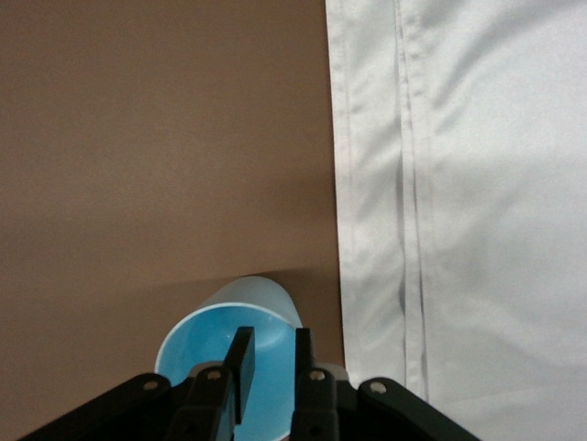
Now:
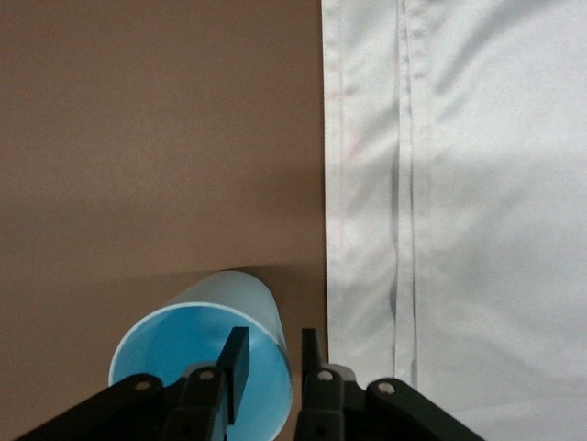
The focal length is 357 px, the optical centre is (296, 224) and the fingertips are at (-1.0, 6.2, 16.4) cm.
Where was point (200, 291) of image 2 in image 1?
[225, 296]
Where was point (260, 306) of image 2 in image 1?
[280, 308]
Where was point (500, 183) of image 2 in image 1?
[496, 187]
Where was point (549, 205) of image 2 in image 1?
[542, 205]
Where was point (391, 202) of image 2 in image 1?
[396, 208]
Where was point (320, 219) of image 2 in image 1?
[333, 225]
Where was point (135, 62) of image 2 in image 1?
[159, 88]
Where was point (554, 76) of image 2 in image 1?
[540, 89]
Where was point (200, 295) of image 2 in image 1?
[225, 299]
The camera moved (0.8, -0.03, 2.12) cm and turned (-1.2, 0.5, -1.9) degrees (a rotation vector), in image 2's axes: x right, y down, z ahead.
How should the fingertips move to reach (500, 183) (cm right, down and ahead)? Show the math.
Match in image 1: (496, 187)
Lens distortion: small
With the camera's turn undone = (496, 187) rotated by (1.2, -0.5, 1.9) degrees = (494, 186)
Disparity in x = 494 − 500 = -6 px, too small to triangulate
Depth ≈ 21.7 cm
Right of the camera = (x − centre x) × depth / focal length = (500 − 296) × 21.7 / 357 = 12.4 cm
Down from the camera = (y − centre y) × depth / focal length = (183 − 224) × 21.7 / 357 = -2.5 cm
Offset = (right, down, depth) − fingertips = (12.4, -2.5, 21.7) − (-1.0, 6.2, 16.4) = (13.4, -8.7, 5.3) cm
Between the fingers? no
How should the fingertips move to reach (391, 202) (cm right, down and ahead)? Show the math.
Match in image 1: (396, 208)
Lens distortion: small
With the camera's turn undone = (396, 208) rotated by (1.2, -0.5, 1.9) degrees = (393, 204)
Disparity in x = 393 − 391 = 2 px, too small to triangulate
Depth ≈ 21.8 cm
Right of the camera = (x − centre x) × depth / focal length = (391 − 296) × 21.8 / 357 = 5.8 cm
Down from the camera = (y − centre y) × depth / focal length = (202 − 224) × 21.8 / 357 = -1.3 cm
Offset = (right, down, depth) − fingertips = (5.8, -1.3, 21.8) − (-1.0, 6.2, 16.4) = (6.8, -7.5, 5.4) cm
Between the fingers? no
